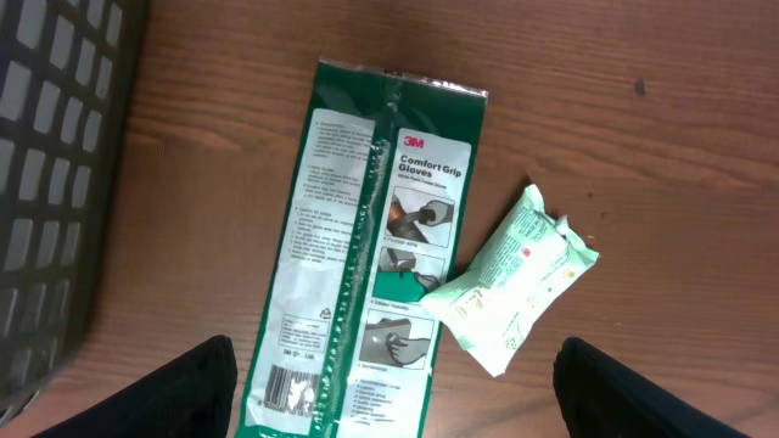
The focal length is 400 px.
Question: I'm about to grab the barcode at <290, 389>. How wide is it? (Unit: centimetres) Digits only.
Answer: 3.4

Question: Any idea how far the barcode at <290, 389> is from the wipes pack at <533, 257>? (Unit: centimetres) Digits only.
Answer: 19.8

